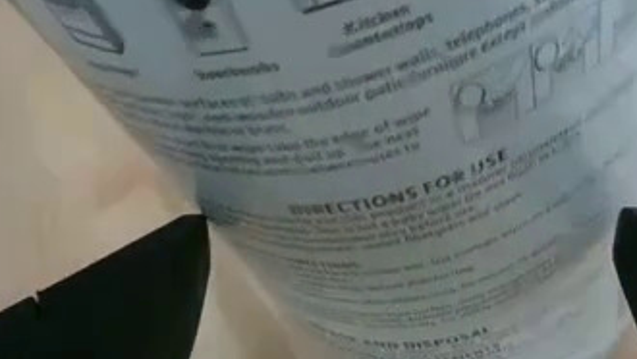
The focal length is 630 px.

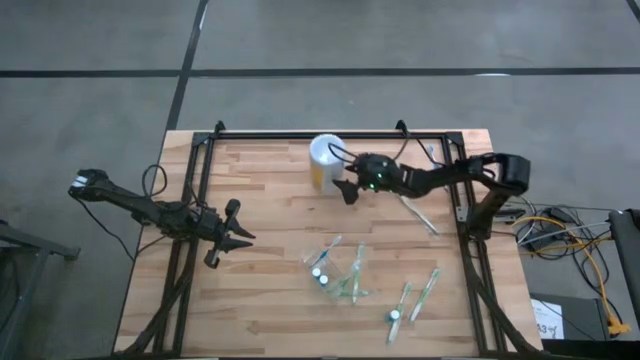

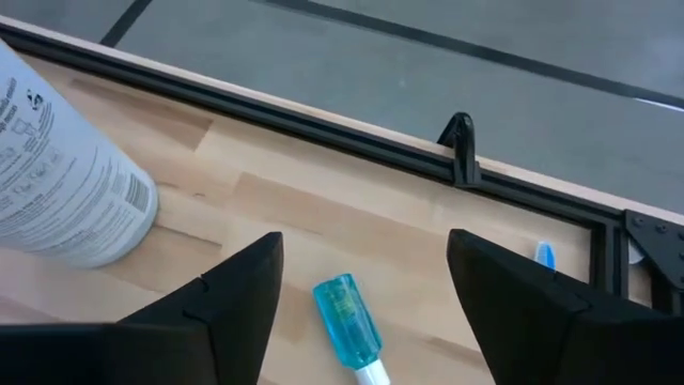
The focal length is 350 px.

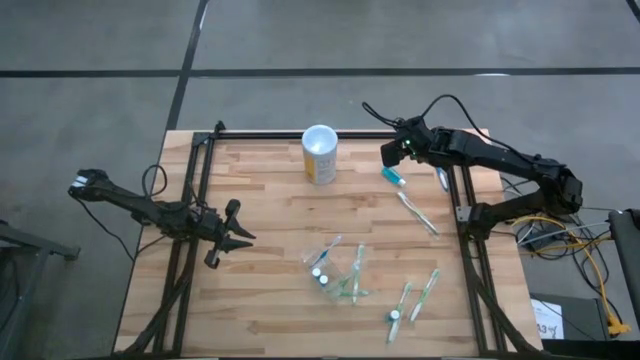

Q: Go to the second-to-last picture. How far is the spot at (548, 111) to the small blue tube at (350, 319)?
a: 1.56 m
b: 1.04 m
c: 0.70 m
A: a
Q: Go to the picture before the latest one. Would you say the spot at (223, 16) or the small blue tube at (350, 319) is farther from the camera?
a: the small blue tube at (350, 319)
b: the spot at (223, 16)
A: b
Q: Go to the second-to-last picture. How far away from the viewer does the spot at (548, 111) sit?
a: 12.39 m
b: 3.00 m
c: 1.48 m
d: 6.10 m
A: c
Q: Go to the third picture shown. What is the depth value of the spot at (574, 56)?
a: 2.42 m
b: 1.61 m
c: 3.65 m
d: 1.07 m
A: b
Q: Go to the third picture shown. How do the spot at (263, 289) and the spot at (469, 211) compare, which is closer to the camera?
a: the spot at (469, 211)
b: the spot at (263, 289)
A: b
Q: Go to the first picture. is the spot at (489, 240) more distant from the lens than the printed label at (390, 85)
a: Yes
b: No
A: a
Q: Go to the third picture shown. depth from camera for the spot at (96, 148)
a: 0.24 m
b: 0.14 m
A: a
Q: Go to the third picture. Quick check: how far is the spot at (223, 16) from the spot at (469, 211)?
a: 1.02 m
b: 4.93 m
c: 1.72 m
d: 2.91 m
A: c
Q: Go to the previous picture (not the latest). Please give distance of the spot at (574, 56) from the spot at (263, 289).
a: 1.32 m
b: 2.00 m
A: b
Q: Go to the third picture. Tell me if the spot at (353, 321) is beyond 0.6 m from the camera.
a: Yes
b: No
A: b
